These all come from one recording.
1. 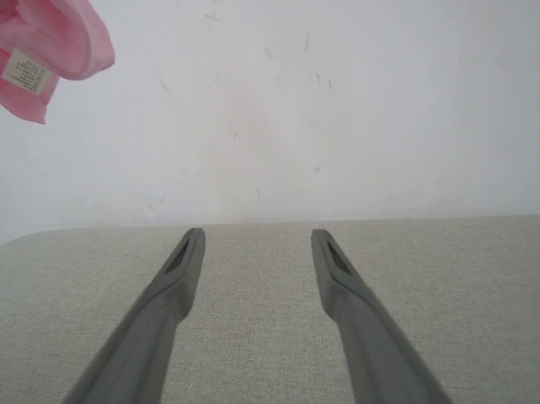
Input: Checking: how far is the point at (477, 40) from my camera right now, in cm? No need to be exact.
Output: 41 centimeters
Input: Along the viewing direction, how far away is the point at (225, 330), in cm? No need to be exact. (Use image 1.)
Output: 25 centimeters
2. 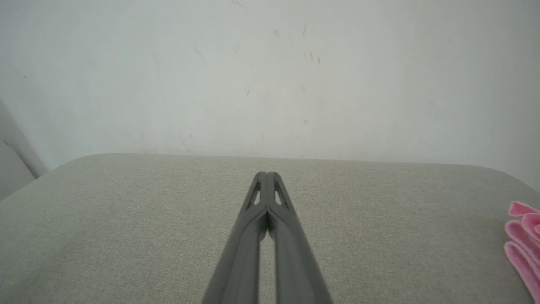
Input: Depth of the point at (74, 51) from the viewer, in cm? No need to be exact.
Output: 57 centimeters
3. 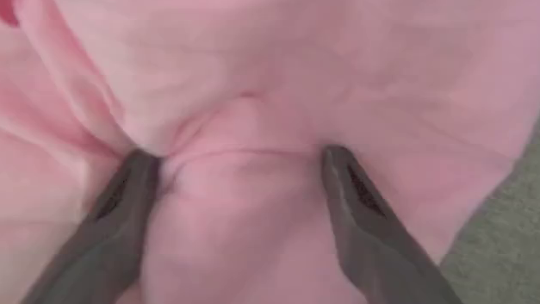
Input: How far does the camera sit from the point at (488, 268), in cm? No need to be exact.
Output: 12 centimeters
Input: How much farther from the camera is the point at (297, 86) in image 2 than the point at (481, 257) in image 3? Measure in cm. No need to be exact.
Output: 40 centimeters
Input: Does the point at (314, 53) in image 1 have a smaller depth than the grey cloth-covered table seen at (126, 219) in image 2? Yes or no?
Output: no
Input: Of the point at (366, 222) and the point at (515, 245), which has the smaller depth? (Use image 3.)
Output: the point at (366, 222)
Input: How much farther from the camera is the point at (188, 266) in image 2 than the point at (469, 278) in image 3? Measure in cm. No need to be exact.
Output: 12 centimeters
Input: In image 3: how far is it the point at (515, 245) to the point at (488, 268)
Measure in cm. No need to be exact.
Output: 1 centimeter
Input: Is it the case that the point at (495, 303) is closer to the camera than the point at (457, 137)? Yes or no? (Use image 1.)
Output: yes
